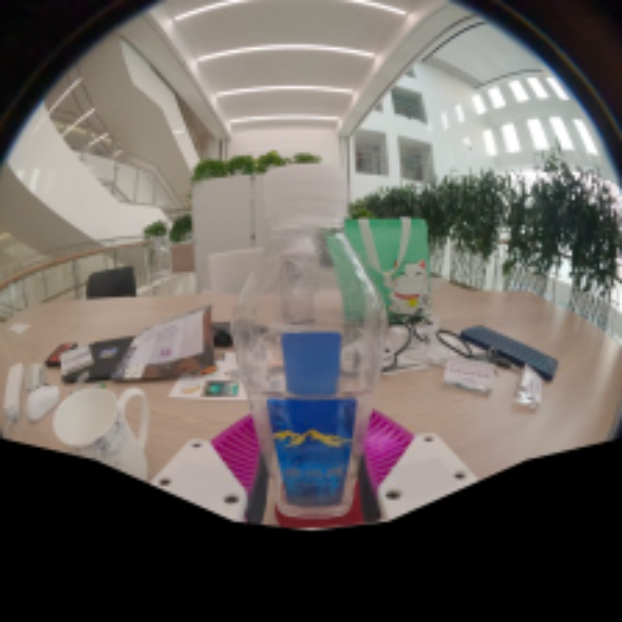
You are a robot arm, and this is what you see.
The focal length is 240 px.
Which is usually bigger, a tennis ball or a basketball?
A basketball is usually bigger than a tennis ball.
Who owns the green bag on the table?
Can't tell from the photo
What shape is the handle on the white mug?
The mug's handle is a curved loop.
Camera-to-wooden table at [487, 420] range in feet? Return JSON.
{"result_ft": 0.8}
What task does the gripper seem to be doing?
Gripping a clear plastic bottle
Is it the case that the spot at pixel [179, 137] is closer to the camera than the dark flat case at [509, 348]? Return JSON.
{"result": false}
